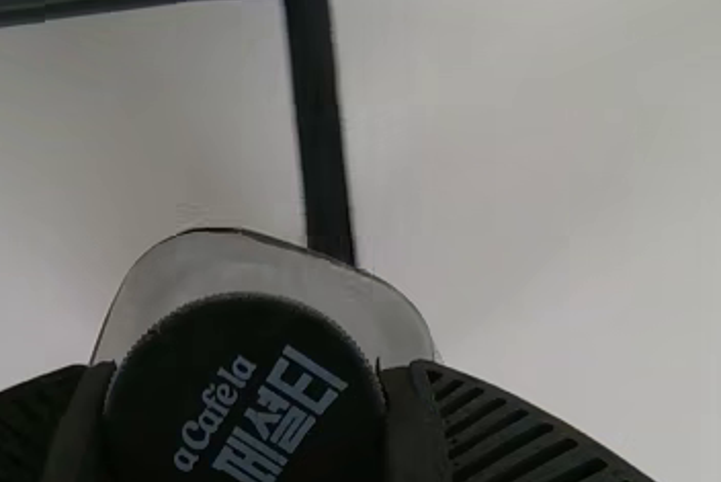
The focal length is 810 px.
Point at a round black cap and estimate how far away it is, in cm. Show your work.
Location: (246, 405)
Edges: (105, 435), (382, 435)
Span in the image = 382 − 105 = 277 px
Actual span ≈ 3.6 cm
Depth = focal length × actual span / span in the image = 810 × 3.6 / 277 = 10.5 cm
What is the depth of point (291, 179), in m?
0.317
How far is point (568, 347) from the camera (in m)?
0.317
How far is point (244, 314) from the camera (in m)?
0.103
